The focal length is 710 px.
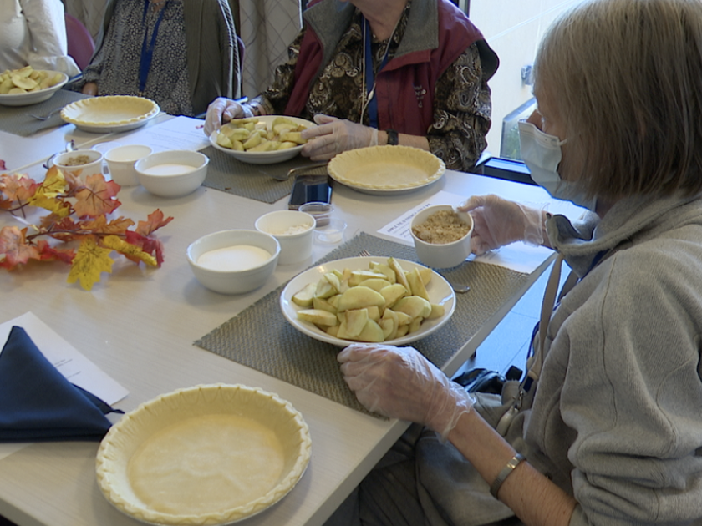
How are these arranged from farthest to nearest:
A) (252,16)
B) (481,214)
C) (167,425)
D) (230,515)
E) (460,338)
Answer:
(252,16) > (481,214) > (460,338) > (167,425) > (230,515)

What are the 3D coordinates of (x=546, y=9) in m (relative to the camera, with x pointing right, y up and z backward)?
(0.90, 1.17, -3.28)

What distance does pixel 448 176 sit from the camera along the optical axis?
176 cm

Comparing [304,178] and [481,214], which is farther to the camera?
[304,178]

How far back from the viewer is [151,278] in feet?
4.34

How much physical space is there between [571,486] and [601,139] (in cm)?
50

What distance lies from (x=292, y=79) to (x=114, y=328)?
126 cm

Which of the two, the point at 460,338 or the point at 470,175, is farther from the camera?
the point at 470,175

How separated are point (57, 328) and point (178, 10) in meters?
1.76

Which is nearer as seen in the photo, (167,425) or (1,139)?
(167,425)

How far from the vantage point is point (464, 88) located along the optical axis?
1901 mm

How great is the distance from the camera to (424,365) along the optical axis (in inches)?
40.4

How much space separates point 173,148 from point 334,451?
1.23 meters

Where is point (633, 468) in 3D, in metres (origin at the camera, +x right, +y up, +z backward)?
(0.34, -0.25, -0.85)

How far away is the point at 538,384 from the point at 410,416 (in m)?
0.19

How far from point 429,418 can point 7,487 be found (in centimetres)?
55

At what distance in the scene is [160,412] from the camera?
0.94 meters

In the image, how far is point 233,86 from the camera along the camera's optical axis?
270cm

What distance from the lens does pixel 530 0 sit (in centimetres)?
347

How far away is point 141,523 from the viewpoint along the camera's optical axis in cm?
82

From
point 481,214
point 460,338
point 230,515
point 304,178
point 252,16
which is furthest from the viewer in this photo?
point 252,16

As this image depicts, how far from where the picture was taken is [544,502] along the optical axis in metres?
0.96

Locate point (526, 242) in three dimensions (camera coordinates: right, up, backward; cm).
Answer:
(35, 4, -144)
